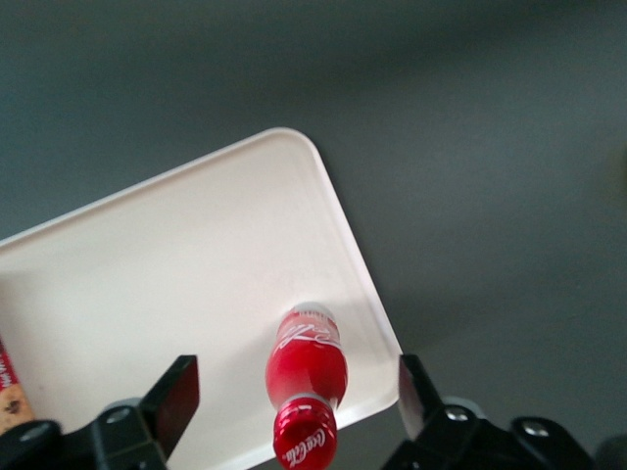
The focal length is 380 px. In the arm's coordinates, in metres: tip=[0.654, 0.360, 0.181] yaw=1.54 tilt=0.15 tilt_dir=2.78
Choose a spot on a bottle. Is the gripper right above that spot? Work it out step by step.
Bottle: at (306, 369)
Spot straight below the gripper: (298, 297)
Offset right in the picture ≈ 0.006 m
Offset up in the picture ≈ -0.023 m
Picture right, in the arm's axes = (cos(yaw), sin(yaw)) = (cos(1.54), sin(1.54)) = (0.031, 1.000)
Picture up, in the arm's axes = (-sin(yaw), cos(yaw)) = (-1.000, 0.031)
Move = offset right × picture right + offset up × picture up = 0.006 × (0.031, 1.000) + (-0.023) × (-1.000, 0.031) = (0.023, 0.005) m
Goal = tip + move = (0.654, 0.360) + (0.023, 0.005) = (0.677, 0.365) m
Length of the move = √(0.023² + 0.005²) = 0.024 m
Lined up (within 0.02 m)? 0.024 ≥ 0.02, so no
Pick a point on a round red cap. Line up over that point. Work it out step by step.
Round red cap: at (306, 430)
Spot straight below the gripper: (298, 297)
Offset right in the picture ≈ 0.005 m
Offset up in the picture ≈ -0.035 m
Picture right, in the arm's axes = (cos(yaw), sin(yaw)) = (cos(1.54), sin(1.54)) = (0.031, 1.000)
Picture up, in the arm's axes = (-sin(yaw), cos(yaw)) = (-1.000, 0.031)
Move = offset right × picture right + offset up × picture up = 0.005 × (0.031, 1.000) + (-0.035) × (-1.000, 0.031) = (0.035, 0.004) m
Goal = tip + move = (0.654, 0.360) + (0.035, 0.004) = (0.689, 0.364) m
Length of the move = √(0.035² + 0.004²) = 0.035 m
Lined up before the move (within 0.02 m)? 0.035 ≥ 0.02, so no
